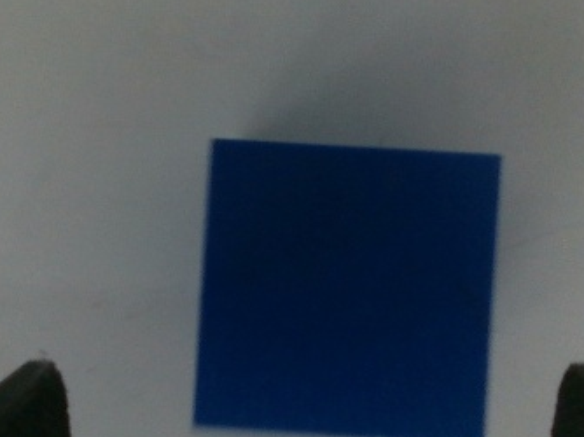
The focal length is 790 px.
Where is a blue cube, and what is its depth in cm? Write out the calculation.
Position in the image: (347, 291)
Endpoints: (202, 283), (492, 301)
Span in pixels = sqrt((492 - 202)**2 + (301 - 283)**2) = 291 px
True span ~ 5.1 cm
Distance from the camera = focal length * true span / span in pixels = 790 * 5.1 / 291 = 13.8 cm
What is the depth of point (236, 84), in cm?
18.3
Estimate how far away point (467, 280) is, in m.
0.14
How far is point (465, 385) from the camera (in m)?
0.14
